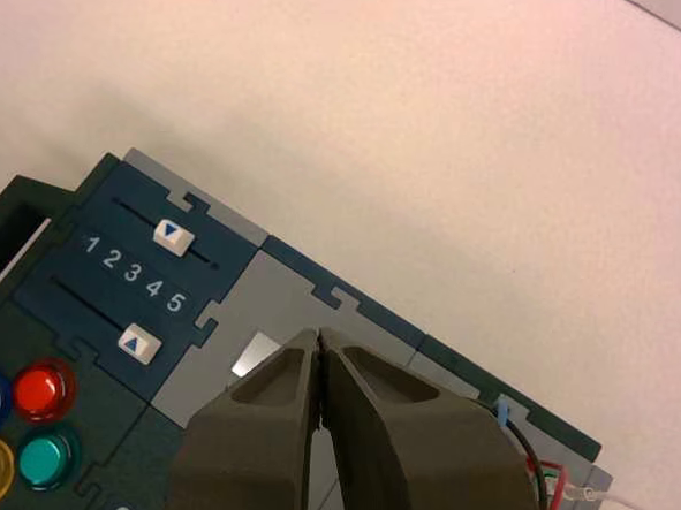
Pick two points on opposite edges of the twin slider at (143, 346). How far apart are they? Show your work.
Physical size ≈ 1.9 cm
Edge pixels: (122, 333), (155, 354)
Size in pixels = √((155 - 122)² + (354 - 333)²) = 39 px
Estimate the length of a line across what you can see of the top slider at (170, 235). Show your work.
Physical size ≈ 1.9 cm
Edge pixels: (157, 227), (188, 247)
Size in pixels = √((188 - 157)² + (247 - 227)²) = 37 px
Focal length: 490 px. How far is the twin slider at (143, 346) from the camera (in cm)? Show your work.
Distance from the camera = focal length · physical size / size in pixels = 490 · 1.9 / 39 = 23.9 cm
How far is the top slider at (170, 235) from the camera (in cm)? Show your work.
Distance from the camera = focal length · physical size / size in pixels = 490 · 1.9 / 37 = 25.2 cm
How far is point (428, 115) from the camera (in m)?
0.380
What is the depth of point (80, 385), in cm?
25.2
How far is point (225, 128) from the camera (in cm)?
38.4
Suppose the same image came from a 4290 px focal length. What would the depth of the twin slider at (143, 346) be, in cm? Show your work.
Distance from the camera = focal length · physical size / size in pixels = 4290 · 1.9 / 39 = 209.0 cm
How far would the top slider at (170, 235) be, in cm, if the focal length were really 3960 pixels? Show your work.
Distance from the camera = focal length · physical size / size in pixels = 3960 · 1.9 / 37 = 203.4 cm
